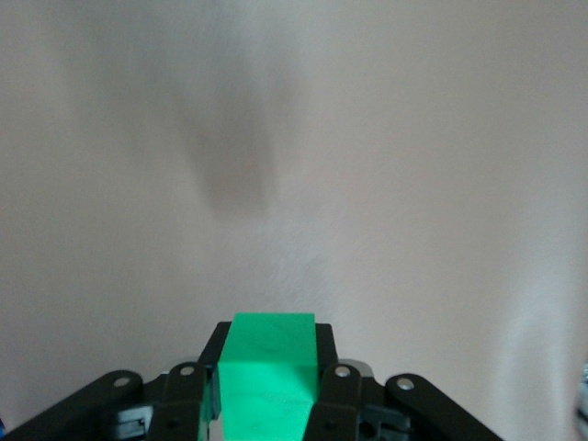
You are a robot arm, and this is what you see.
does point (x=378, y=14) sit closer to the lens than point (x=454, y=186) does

Yes

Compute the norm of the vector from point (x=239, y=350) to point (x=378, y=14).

21.4 centimetres

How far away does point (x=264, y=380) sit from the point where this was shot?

That's 12.3 centimetres.

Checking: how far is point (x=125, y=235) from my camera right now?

24.2 centimetres.

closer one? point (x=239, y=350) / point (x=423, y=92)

The nearer one is point (x=239, y=350).

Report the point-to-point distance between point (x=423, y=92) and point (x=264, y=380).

My estimate is 21.0 centimetres.

